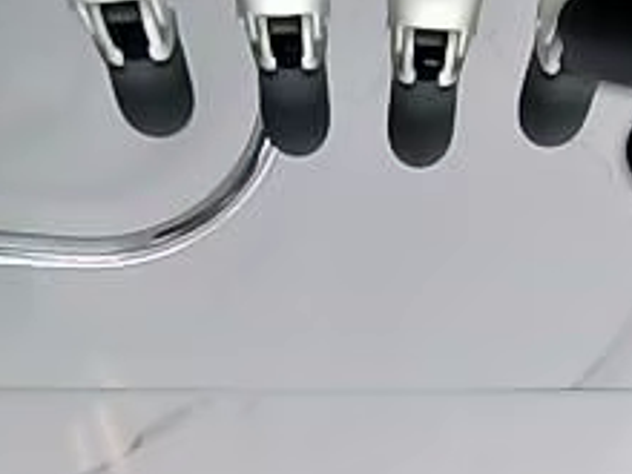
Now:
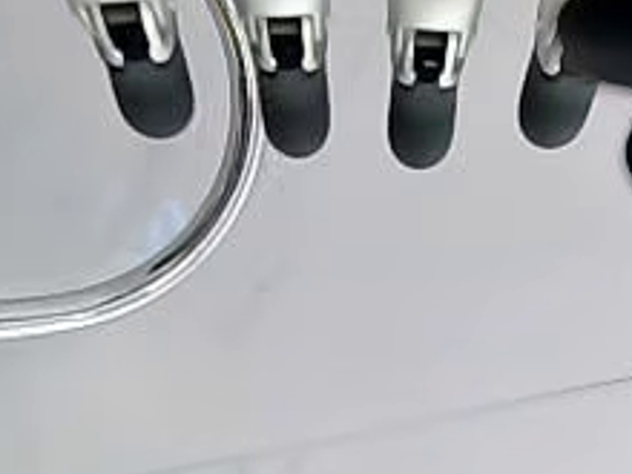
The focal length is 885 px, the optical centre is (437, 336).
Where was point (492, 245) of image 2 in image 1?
[465, 251]
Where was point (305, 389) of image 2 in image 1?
[275, 341]
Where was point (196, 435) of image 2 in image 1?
[173, 361]
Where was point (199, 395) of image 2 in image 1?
[182, 328]
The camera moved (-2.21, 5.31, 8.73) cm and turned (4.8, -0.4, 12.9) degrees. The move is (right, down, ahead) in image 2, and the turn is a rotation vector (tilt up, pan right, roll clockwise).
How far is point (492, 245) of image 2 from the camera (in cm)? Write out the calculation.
Same point in image 1: (465, 251)
Lens distortion: small
With the camera's turn undone = (465, 251) rotated by (-4.8, 0.4, -12.9) degrees = (460, 320)
Shift in y = 320 - 245 = 75 px
Pixels from centre = 320 - 336 = -16 px
Depth = (focal length * move down - pixels from centre * move ahead) / shift = (885 * 5.31 - (-16) * 8.73) / 75 = (4699.35 - (-139.68)) / 75 = 4839.03 / 75 = 64.5 cm
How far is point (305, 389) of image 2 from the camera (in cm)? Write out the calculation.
Same point in image 1: (275, 341)
Lens distortion: small
With the camera's turn undone = (275, 341) rotated by (-4.8, 0.4, -12.9) degrees = (294, 450)
Shift in y = 450 - 389 = 61 px
Pixels from centre = 450 - 336 = 114 px
Depth = (focal length * move down - pixels from centre * move ahead) / shift = (885 * 5.31 - 114 * 8.73) / 61 = (4699.35 - 995.22) / 61 = 3704.13 / 61 = 60.7 cm
